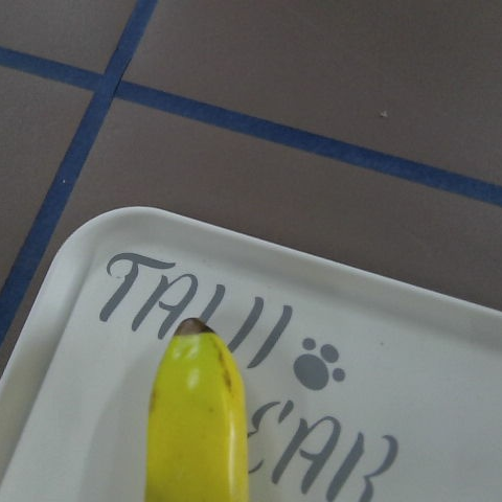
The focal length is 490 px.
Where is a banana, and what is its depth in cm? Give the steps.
Position in the image: (198, 436)
Opposite edges: (150, 409), (245, 409)
Size in pixels = 245 - 150 = 95 px
Actual size ~ 3.2 cm
Depth = focal length * actual size / size in pixels = 490 * 3.2 / 95 = 16.5 cm
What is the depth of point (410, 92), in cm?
22.8
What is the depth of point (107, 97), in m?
0.230
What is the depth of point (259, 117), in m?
0.225
